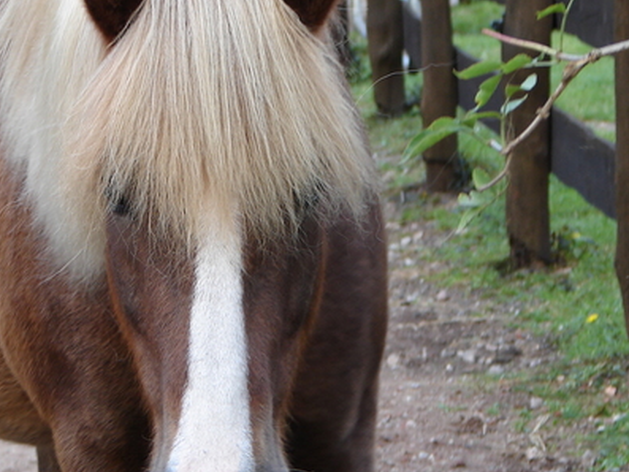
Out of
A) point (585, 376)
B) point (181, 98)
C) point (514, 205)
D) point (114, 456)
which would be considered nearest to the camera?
point (181, 98)

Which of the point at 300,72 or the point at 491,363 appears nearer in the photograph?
the point at 300,72

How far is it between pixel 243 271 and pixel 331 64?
28.0 inches

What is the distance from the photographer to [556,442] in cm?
722

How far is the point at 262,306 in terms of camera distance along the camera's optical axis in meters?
3.29

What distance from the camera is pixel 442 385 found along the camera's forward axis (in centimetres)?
825

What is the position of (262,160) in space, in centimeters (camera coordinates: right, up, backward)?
(-7, 11, -331)

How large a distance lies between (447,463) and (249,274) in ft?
13.1

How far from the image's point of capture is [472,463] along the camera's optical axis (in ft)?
23.4

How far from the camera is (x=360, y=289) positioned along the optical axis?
13.8 feet

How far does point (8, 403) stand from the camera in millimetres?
4833

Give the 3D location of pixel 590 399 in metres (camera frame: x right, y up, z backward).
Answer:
(0.90, -0.53, -7.65)

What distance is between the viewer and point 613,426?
23.7 ft

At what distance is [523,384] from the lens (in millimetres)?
8063

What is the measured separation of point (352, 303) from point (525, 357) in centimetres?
439

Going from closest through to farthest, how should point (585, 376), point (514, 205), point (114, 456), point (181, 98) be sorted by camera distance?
point (181, 98)
point (114, 456)
point (585, 376)
point (514, 205)

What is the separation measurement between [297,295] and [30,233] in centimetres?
70

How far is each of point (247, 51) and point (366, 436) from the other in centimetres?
119

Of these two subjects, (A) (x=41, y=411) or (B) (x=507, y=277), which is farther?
(B) (x=507, y=277)

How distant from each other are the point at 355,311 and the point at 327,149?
2.48ft

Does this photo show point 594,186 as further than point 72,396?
Yes

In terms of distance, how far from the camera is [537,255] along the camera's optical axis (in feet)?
32.9

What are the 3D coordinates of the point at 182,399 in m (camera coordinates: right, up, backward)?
(-0.17, -0.22, -3.09)
